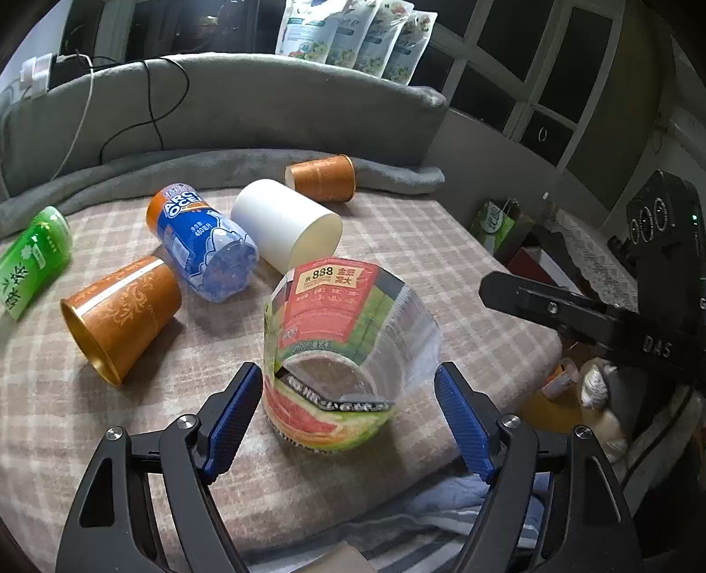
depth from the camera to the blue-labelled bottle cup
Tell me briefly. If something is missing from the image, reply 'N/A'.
17.9 centimeters or so.

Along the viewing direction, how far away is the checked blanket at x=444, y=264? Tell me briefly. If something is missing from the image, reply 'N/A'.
Roughly 35.7 centimeters from the viewpoint.

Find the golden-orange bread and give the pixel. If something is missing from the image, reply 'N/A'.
N/A

